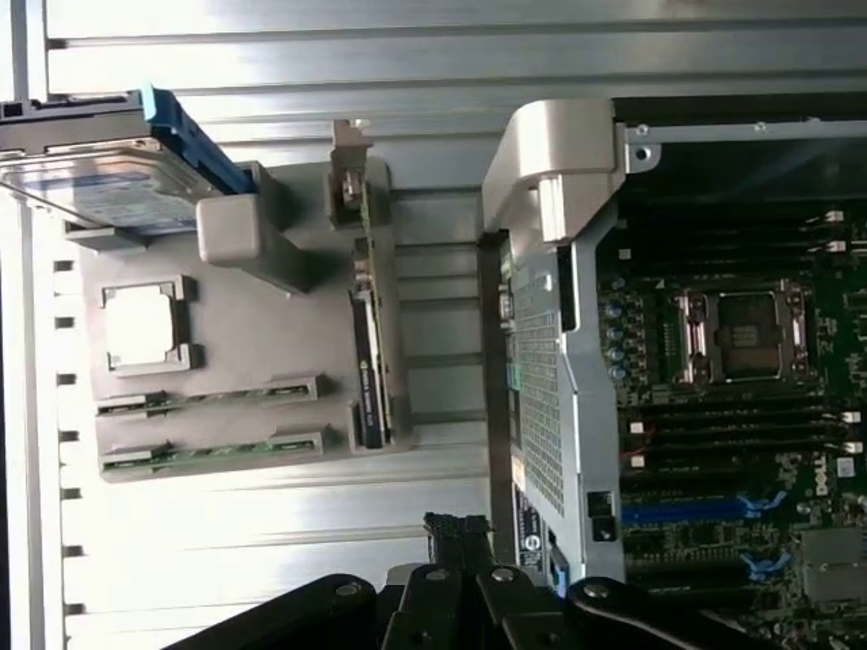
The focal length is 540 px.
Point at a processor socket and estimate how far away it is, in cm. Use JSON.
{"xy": [745, 335], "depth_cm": 36.8}
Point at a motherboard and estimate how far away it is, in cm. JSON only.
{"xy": [733, 305], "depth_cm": 36.8}
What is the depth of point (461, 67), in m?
0.386
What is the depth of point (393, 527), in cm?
37.2
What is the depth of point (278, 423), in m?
0.361
